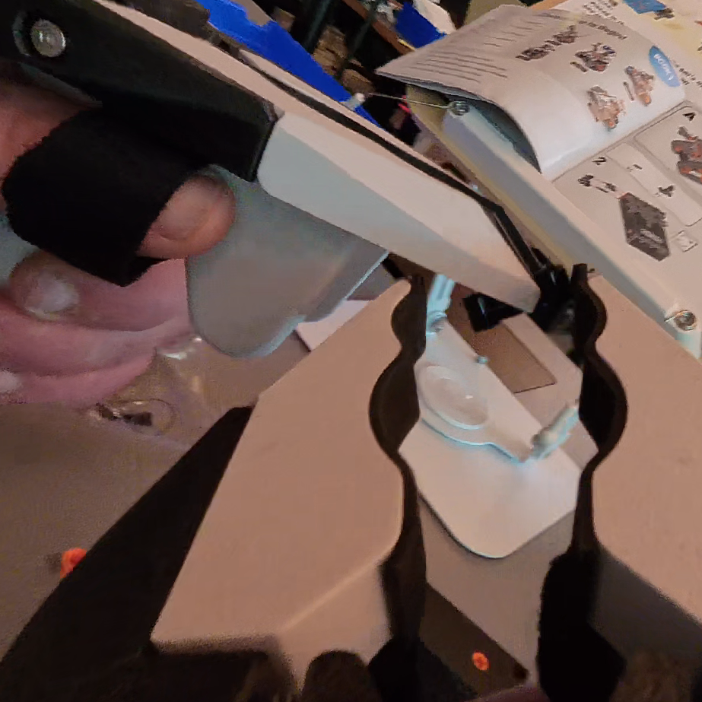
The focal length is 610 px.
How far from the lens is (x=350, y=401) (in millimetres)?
96

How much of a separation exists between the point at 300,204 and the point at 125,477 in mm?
206

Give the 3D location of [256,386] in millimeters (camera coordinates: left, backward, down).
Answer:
(48, -378, 20)

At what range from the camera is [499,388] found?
0.500 metres

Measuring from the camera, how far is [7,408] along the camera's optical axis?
299mm

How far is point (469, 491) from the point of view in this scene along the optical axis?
385 millimetres

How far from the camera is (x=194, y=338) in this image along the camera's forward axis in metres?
0.382

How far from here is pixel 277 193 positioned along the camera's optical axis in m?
0.125

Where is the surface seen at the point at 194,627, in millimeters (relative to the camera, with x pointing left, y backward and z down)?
(15, -69, 28)

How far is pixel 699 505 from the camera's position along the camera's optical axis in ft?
0.225

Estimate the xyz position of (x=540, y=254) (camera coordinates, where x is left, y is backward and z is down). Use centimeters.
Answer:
(-11.9, -36.4, -6.0)

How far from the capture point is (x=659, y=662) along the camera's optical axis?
0.055m

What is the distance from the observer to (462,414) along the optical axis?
0.431 metres
